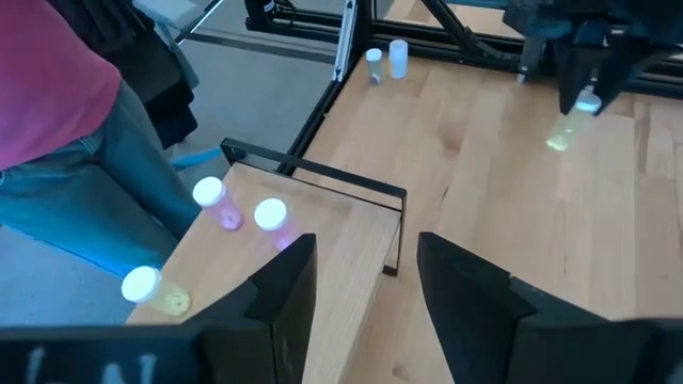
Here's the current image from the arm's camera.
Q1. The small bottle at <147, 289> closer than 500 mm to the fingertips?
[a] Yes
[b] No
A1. [a]

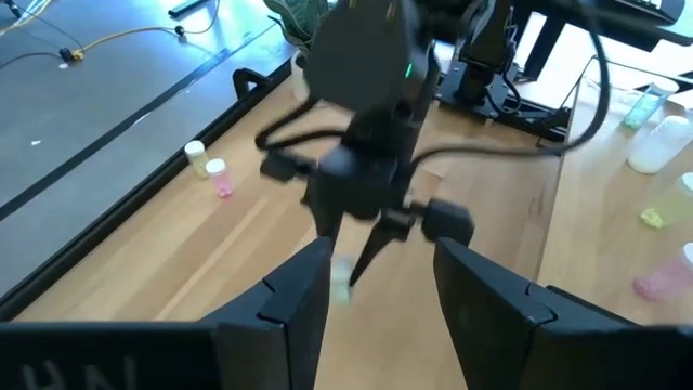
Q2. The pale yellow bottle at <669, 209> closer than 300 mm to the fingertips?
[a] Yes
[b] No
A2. [b]

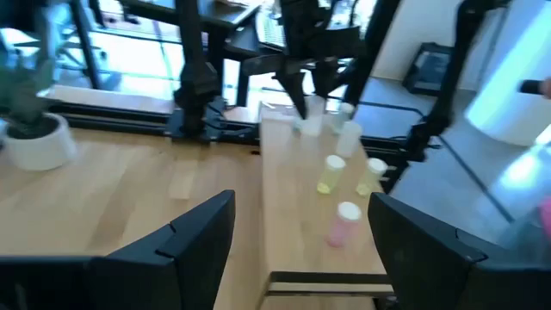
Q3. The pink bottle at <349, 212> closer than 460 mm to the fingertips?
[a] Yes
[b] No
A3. [a]

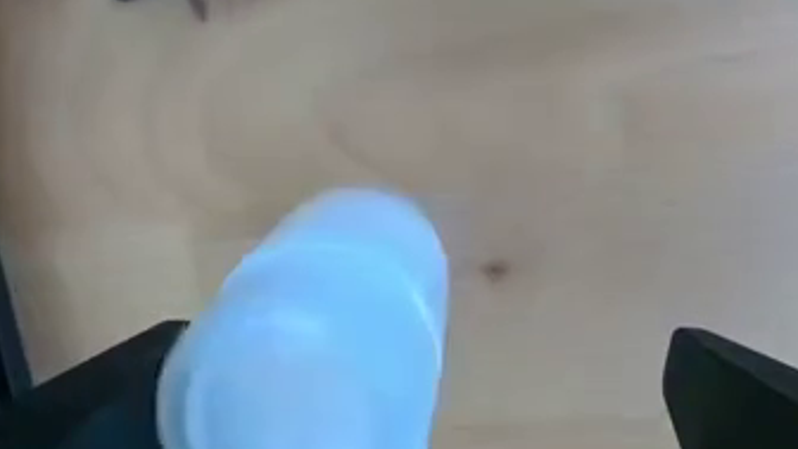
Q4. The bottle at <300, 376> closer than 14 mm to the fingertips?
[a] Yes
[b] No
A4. [b]

